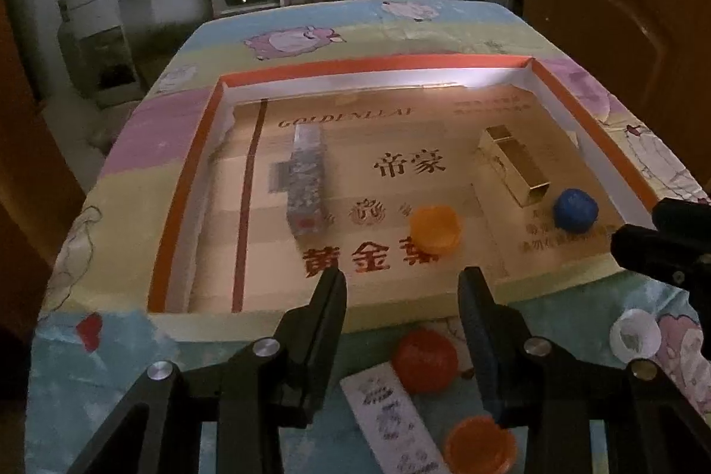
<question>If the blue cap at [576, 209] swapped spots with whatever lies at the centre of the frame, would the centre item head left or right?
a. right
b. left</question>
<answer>a</answer>
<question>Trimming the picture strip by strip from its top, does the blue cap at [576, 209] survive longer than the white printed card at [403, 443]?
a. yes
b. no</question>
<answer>b</answer>
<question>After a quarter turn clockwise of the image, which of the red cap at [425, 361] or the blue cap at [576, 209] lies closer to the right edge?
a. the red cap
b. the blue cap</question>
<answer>b</answer>
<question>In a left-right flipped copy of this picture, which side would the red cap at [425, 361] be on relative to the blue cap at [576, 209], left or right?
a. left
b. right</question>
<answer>b</answer>
